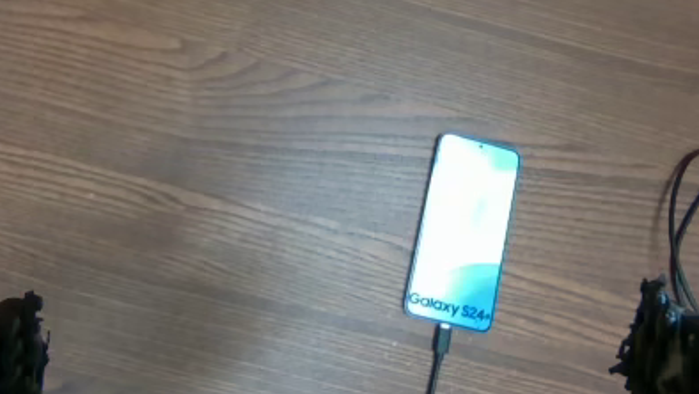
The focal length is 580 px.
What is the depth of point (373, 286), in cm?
47.8
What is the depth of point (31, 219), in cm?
45.3
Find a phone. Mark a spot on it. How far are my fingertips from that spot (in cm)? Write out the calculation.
Where the fingertips would meet: at (313, 332), depth ≈ 9.5 cm
Phone: at (472, 180), depth ≈ 49.8 cm
Ahead = object depth − fingertip depth = 49.8 − 9.5 = 40.3 cm
Right of the fingertips ≈ 13.3 cm
Down from the fingertips ≈ 1.1 cm
Distance = √(ahead² + right² + down²) = √(40.3² + 13.3² + 1.1²) = 42.5 cm
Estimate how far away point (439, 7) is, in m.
0.535
